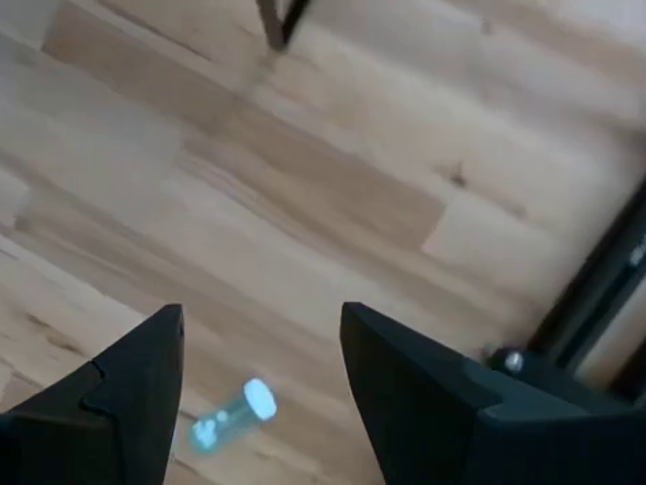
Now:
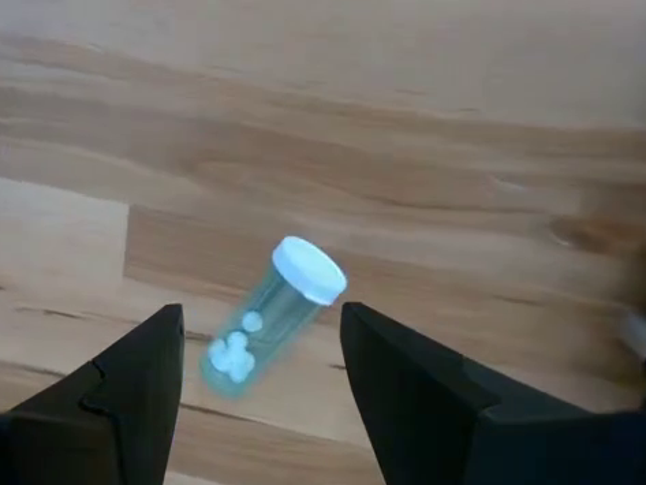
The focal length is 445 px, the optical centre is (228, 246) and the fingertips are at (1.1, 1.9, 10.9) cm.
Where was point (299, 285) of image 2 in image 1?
[254, 405]
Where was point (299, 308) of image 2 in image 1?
[249, 418]
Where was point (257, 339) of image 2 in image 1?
[221, 428]
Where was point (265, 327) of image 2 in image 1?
[228, 421]
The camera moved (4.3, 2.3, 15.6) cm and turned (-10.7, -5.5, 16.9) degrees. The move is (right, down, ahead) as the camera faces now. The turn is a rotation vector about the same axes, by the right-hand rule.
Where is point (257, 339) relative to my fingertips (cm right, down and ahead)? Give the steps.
Same point in image 1: (221, 428)
Lens distortion: small
With the camera's turn undone = (221, 428) rotated by (10.7, 5.5, -16.9) degrees = (302, 327)
Disparity in x = 302 - 257 = 45 px
Pixels from centre = 302 - 228 = 74 px
Depth = (focal length × move right - pixels from centre × move ahead) / disparity = (445 × 4.3 - 74 × 15.6) / 45 = (1913.5 - 1154.4) / 45 = 759.1 / 45 = 16.9 cm
Right of the camera = (x - centre x) × depth / focal length = (257 - 228) × 16.9 / 445 = 1.1 cm
Down from the camera = (y - centre y) × depth / focal length = (339 - 246) × 16.9 / 445 = 3.5 cm
From the fingertips = (right, down, depth) - fingertips = (1.1, 3.5, 16.9) - (1.1, 1.9, 10.9) = (0.0, 1.6, 6.0) cm
Is that point where the fingertips would close? no
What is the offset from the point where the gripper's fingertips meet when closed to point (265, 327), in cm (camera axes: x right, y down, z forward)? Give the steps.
Same point in image 1: (228, 421)
Lens distortion: small
With the camera's turn undone = (228, 421) rotated by (10.7, 5.5, -16.9) degrees = (306, 320)
Disparity in x = 306 - 265 = 41 px
Pixels from centre = 306 - 228 = 78 px
Depth = (focal length × move right - pixels from centre × move ahead) / disparity = (445 × 4.3 - 78 × 15.6) / 41 = (1913.5 - 1216.8) / 41 = 696.7 / 41 = 17.0 cm
Right of the camera = (x - centre x) × depth / focal length = (265 - 228) × 17.0 / 445 = 1.4 cm
Down from the camera = (y - centre y) × depth / focal length = (327 - 246) × 17.0 / 445 = 3.1 cm
From the fingertips = (right, down, depth) - fingertips = (1.4, 3.1, 17.0) - (1.1, 1.9, 10.9) = (0.3, 1.2, 6.1) cm
Is that point where the fingertips would close? no
